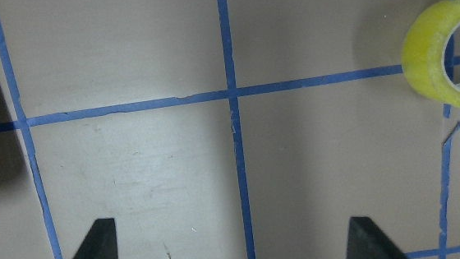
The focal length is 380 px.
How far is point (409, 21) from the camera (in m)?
0.408
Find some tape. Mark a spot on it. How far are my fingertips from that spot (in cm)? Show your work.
Where the fingertips would meet: at (231, 226), depth ≈ 15.9 cm
Tape: at (430, 33), depth ≈ 37.2 cm
Ahead = object depth − fingertip depth = 37.2 − 15.9 = 21.3 cm
Right of the fingertips ≈ 20.8 cm
Down from the fingertips ≈ -13.5 cm
Total distance = √(ahead² + right² + down²) = √(21.3² + 20.8² + (-13.5)²) = 32.7 cm
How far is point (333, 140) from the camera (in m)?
0.440
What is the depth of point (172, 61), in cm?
41.5
